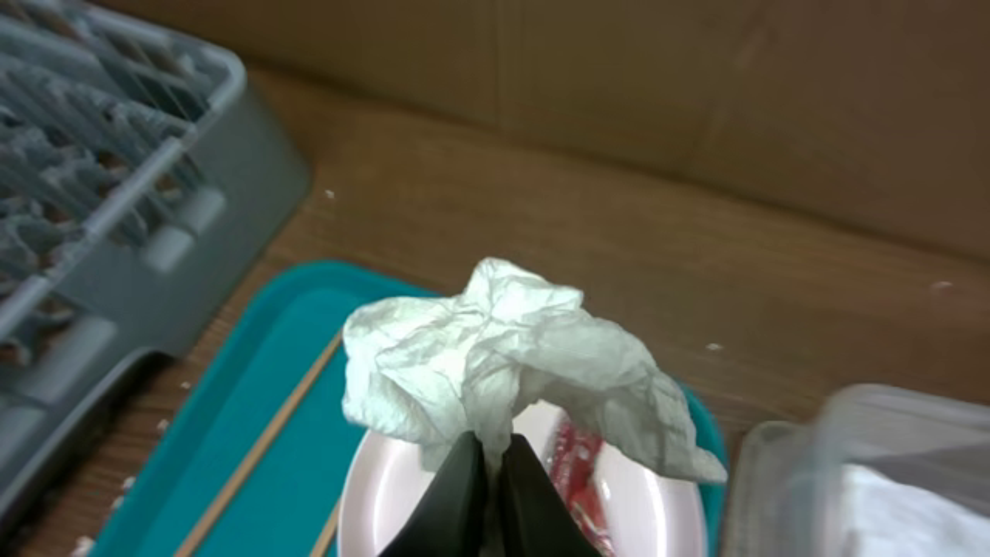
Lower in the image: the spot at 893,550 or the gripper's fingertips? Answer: In the image, the spot at 893,550 appears lower than the gripper's fingertips.
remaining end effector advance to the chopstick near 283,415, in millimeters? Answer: 163 mm from the fingertips.
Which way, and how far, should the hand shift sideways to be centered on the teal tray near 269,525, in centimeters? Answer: Just about 12.2 cm left.
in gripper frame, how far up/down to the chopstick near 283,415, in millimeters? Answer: The gripper should go 128 mm down.
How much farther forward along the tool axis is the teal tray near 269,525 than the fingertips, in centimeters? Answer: About 11.9 cm, forward only.
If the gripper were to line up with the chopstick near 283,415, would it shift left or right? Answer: Left, no doubt.
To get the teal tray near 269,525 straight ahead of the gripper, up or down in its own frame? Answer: Shift down.
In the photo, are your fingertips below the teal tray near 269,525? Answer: No.
